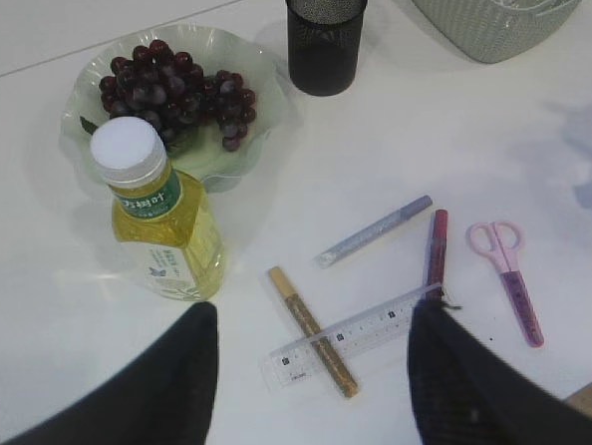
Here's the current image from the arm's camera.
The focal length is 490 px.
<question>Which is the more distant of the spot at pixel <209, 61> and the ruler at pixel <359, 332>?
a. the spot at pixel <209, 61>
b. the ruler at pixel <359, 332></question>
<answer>a</answer>
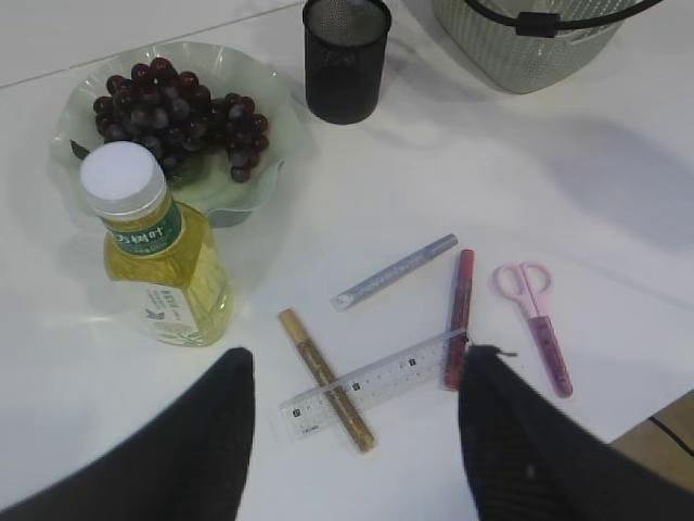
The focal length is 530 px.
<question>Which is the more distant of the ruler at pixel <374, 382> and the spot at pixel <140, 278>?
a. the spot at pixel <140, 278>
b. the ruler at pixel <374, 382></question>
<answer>b</answer>
